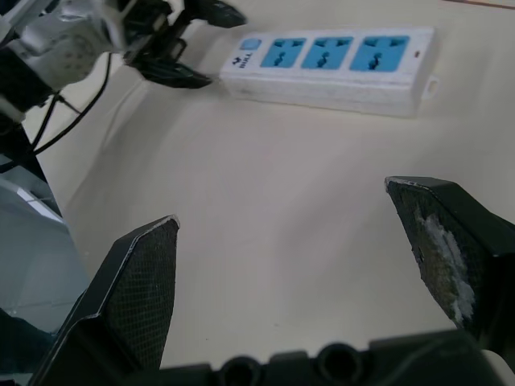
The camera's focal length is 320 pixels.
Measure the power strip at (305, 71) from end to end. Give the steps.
Physical size ≈ 16.7 cm
Opposite edges: (221, 71), (430, 71)
Size in pixels = 430 − 221 = 209 px
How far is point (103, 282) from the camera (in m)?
0.066
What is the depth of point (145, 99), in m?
0.377
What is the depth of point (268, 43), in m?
0.269
